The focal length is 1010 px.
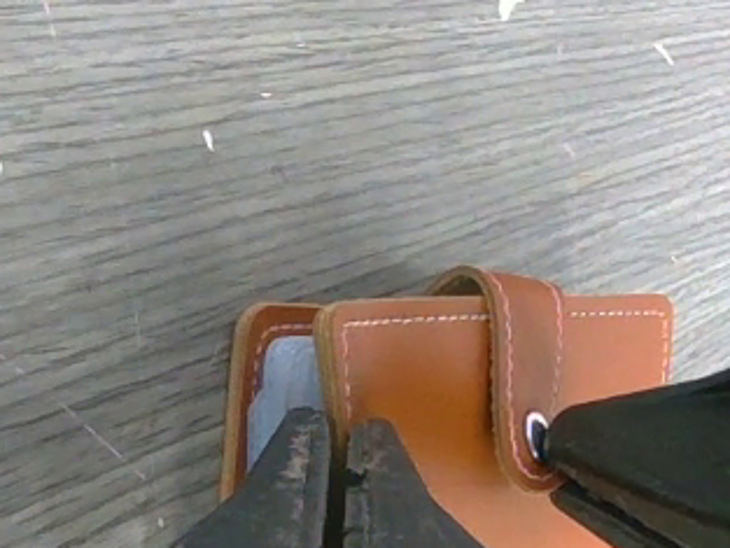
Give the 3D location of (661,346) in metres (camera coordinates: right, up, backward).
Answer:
(0.059, -0.015, -0.203)

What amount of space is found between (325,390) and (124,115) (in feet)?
0.162

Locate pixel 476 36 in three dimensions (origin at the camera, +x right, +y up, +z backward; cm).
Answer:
(2.2, 4.6, -19.8)

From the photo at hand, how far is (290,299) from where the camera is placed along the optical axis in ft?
0.546

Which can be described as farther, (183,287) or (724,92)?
(724,92)

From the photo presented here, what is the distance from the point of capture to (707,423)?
15.9 centimetres

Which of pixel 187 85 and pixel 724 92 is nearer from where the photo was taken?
pixel 187 85

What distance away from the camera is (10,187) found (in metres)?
0.130

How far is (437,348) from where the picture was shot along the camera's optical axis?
16.1 centimetres

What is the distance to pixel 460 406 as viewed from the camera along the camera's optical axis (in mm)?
163

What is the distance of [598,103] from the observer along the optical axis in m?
0.231

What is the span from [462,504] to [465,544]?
0.237 feet

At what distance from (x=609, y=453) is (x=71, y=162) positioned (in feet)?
0.304

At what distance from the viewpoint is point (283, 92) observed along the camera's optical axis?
0.163 meters

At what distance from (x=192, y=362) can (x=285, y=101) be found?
1.75 inches

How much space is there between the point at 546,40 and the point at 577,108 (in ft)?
0.059

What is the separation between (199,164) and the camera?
0.151m

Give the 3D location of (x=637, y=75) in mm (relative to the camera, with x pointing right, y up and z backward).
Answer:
(65, 47, -243)

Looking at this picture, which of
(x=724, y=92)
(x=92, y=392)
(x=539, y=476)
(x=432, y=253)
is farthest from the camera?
(x=724, y=92)

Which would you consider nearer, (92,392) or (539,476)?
(92,392)

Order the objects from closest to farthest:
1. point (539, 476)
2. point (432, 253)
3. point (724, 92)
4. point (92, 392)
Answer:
1. point (92, 392)
2. point (539, 476)
3. point (432, 253)
4. point (724, 92)

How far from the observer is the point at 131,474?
14.5 cm
